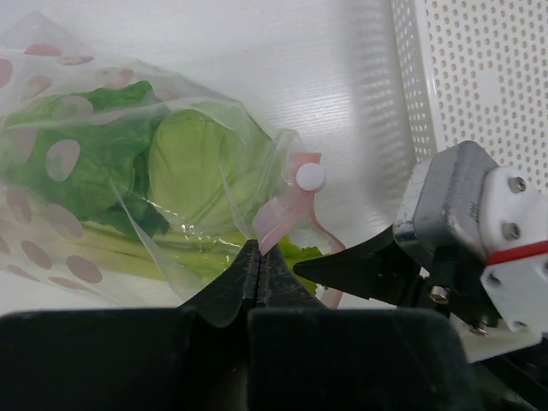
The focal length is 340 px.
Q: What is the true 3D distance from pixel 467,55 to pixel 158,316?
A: approximately 16.6 in
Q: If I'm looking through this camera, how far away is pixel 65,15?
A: approximately 12.0 in
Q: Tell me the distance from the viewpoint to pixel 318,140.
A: approximately 13.8 in
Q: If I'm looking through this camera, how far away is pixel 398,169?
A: approximately 14.4 in
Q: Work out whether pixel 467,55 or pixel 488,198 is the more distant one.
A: pixel 467,55
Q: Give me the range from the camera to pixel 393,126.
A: approximately 14.1 in
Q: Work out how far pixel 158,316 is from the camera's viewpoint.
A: approximately 1.3 in
